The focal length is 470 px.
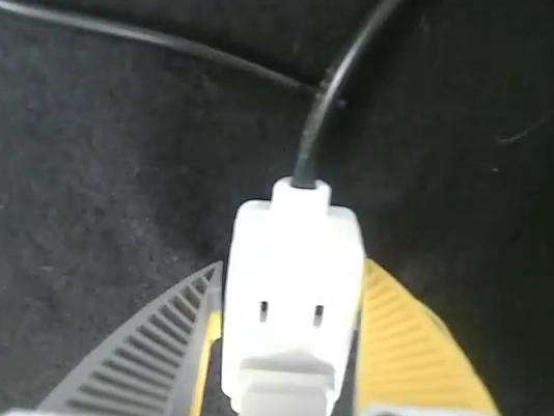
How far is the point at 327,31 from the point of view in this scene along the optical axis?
99mm

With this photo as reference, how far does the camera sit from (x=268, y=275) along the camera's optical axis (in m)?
0.10

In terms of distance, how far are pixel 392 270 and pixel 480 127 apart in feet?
0.14

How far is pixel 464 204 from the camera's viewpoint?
11.8 centimetres

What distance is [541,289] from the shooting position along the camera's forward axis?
12.9cm

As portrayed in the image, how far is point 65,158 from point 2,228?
2.7 cm

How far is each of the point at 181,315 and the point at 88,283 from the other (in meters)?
0.04

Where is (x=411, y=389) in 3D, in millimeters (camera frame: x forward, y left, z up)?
(86, -24, -33)

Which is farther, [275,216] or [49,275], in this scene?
[49,275]

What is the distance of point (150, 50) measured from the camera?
100 millimetres

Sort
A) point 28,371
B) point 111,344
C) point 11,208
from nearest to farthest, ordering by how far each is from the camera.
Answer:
1. point 111,344
2. point 11,208
3. point 28,371

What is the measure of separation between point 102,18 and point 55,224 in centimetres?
5.2

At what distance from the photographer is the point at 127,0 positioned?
96 millimetres

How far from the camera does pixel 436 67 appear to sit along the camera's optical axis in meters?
0.10

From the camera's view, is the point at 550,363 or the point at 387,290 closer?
the point at 387,290

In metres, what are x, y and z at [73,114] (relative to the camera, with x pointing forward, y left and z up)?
(0.105, 0.046, 0.021)

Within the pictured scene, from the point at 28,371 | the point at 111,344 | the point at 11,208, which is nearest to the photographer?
the point at 111,344

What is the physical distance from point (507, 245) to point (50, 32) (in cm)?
11.9

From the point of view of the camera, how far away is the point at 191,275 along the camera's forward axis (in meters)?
0.12

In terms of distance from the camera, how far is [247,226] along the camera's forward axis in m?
0.10

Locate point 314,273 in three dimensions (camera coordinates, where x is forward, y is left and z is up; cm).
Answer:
(10.1, -0.8, -1.4)

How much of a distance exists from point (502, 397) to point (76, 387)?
4.90 inches

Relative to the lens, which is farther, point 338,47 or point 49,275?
point 49,275
